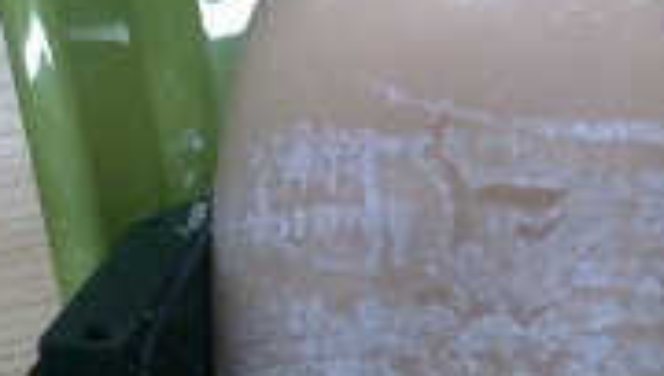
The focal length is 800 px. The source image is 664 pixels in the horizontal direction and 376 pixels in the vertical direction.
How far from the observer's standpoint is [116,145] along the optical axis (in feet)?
0.303

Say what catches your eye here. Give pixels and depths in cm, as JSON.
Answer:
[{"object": "green soap dish", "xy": [57, 138], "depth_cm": 9.4}]

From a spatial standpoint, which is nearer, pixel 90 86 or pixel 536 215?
pixel 536 215

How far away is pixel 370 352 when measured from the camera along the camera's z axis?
7.3 cm

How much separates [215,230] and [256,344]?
1.3cm

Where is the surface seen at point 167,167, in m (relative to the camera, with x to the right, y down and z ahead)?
(-0.022, -0.003, 0.111)

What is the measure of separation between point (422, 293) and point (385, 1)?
0.027m

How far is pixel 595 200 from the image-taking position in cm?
7.2

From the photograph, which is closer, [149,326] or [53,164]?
[149,326]

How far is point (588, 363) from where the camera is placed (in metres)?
0.071

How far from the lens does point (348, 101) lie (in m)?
0.074

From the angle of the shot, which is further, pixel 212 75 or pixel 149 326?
pixel 212 75

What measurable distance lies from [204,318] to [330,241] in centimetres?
1.8

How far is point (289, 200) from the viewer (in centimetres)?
7.5

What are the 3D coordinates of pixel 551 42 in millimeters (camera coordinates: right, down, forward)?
(20, -13, 73)

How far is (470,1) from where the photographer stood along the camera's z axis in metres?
0.074

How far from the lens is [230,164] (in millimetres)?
80
